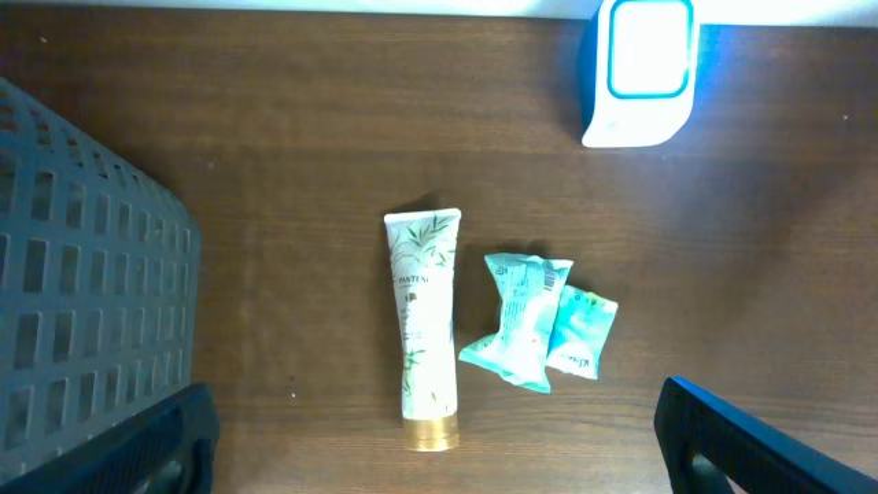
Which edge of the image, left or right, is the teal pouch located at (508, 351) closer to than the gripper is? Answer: right
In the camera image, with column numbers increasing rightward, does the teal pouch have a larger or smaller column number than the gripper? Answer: larger
